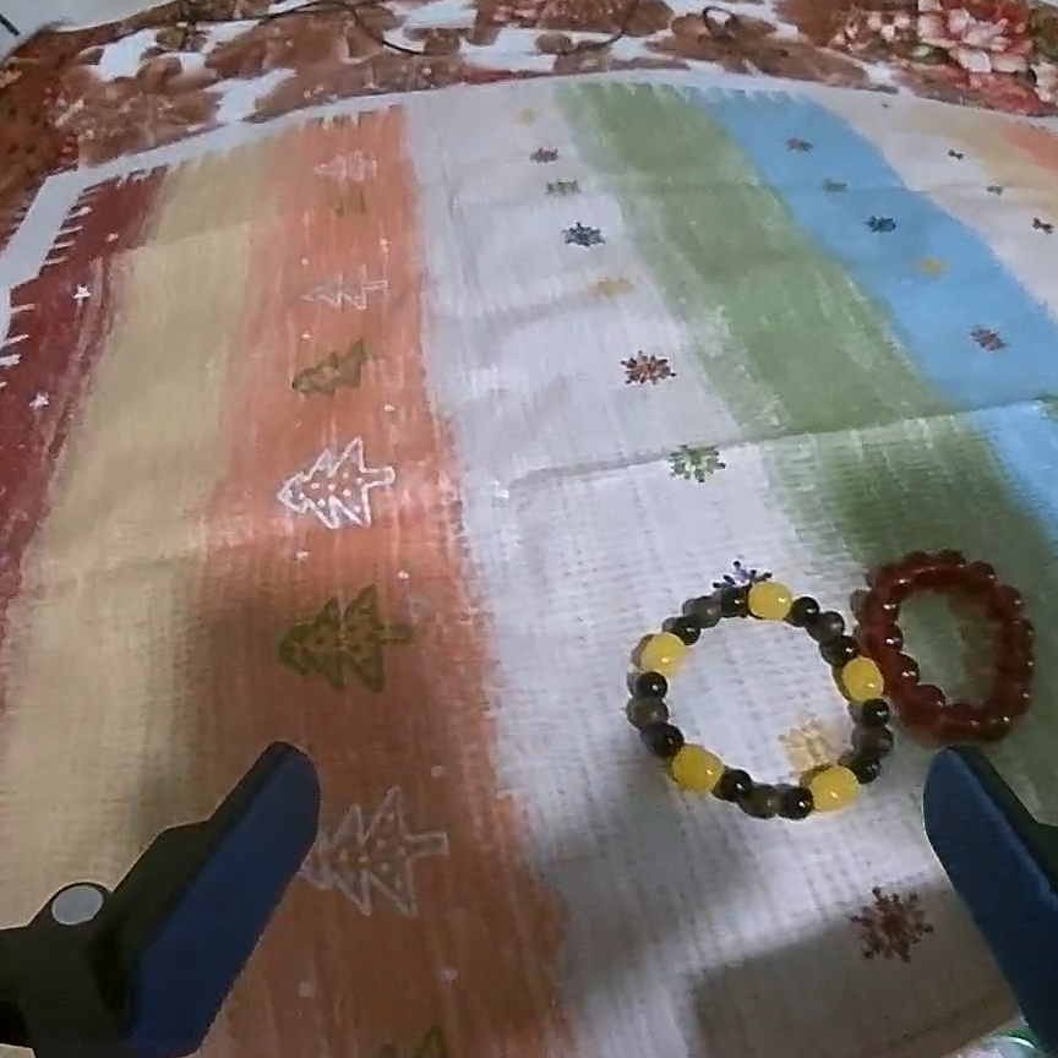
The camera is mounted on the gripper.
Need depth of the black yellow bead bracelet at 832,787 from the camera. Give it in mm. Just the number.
201

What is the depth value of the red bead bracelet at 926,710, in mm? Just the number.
220

